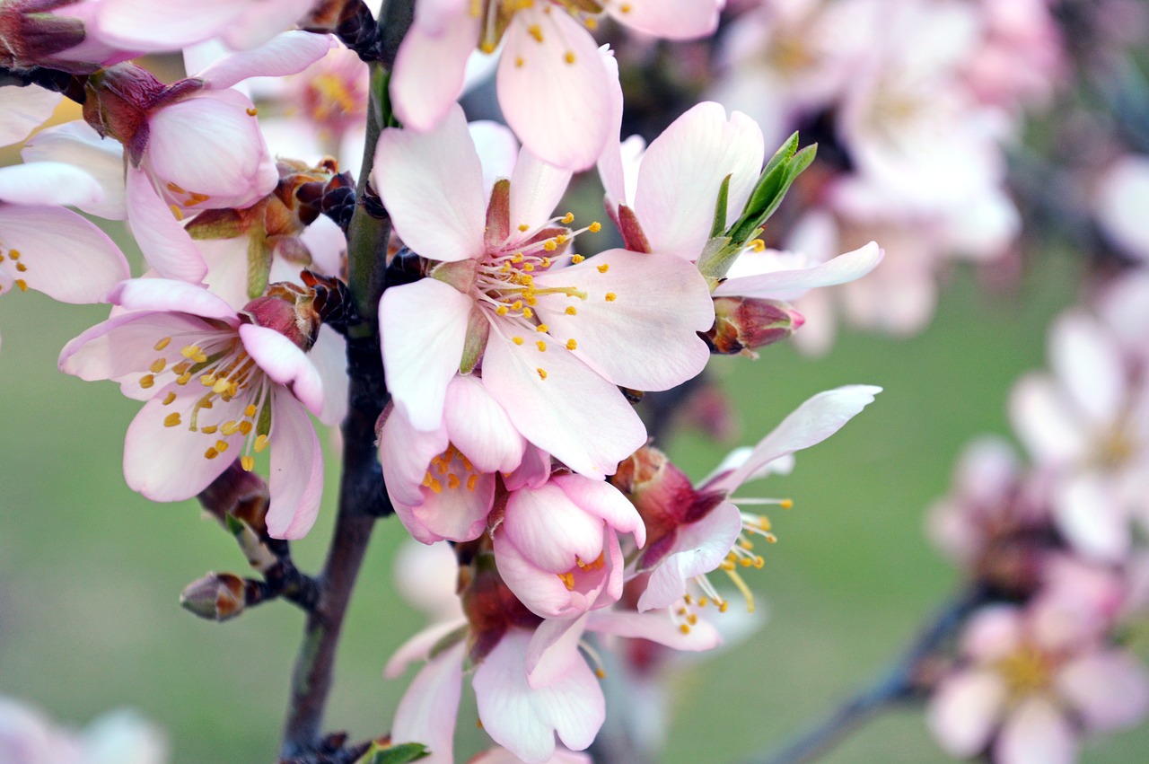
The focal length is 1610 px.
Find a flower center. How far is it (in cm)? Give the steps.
Position in the image: (221, 387)
Edge pixels: (162, 338), (267, 446)
Size in pixels = sqrt((267 - 162)**2 + (446 - 338)**2) = 151 px
True size ~ 1.5 cm
Depth = focal length * true size / size in pixels = 1610 * 1.5 / 151 = 16.0 cm
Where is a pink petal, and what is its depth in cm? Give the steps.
Position in the image: (635, 316)
Edge pixels: (536, 282), (706, 346)
Size in pixels = sqrt((706 - 536)**2 + (346 - 282)**2) = 182 px
True size ~ 1.8 cm
Depth = focal length * true size / size in pixels = 1610 * 1.8 / 182 = 15.9 cm
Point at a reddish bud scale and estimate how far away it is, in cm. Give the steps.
Position in the image: (750, 324)
Edge pixels: (702, 336), (801, 316)
Size in pixels = sqrt((801 - 702)**2 + (336 - 316)**2) = 101 px
True size ~ 1.1 cm
Depth = focal length * true size / size in pixels = 1610 * 1.1 / 101 = 17.5 cm
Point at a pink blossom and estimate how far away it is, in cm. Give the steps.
Position in the image: (526, 303)
Edge pixels: (374, 172), (644, 431)
Size in pixels = sqrt((644 - 374)**2 + (431 - 172)**2) = 374 px
True size ~ 3.6 cm
Depth = focal length * true size / size in pixels = 1610 * 3.6 / 374 = 15.5 cm
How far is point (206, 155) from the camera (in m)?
0.15
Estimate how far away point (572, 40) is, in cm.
14.9
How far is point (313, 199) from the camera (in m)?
0.16
